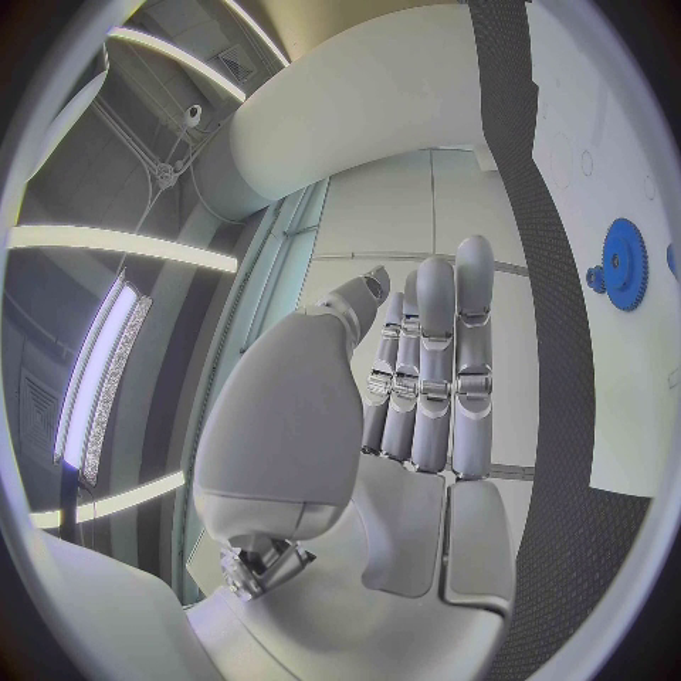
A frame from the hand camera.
Camera distance of the point at [301, 258]?
A: 5.2 m B: 3.1 m C: 1.8 m

C

What's the distance to the point at [334, 241] from the camera position?
A: 1.3 m B: 0.8 m C: 2.3 m

A

Depth order question: does the point at [402, 263] come after the point at [329, 241] going away from the camera?
A: Yes B: No

B

Depth to the point at [508, 314], please.
A: 1.3 m B: 0.8 m

B

What is the distance between the camera and the point at [271, 162]?
A: 0.7 m B: 1.1 m

B

How far is the point at [291, 207] from where the picture was taken?
A: 3.2 m B: 2.1 m

B

Q: distance between the point at [334, 241] and the point at [271, 162]?
A: 0.7 m B: 1.1 m

A

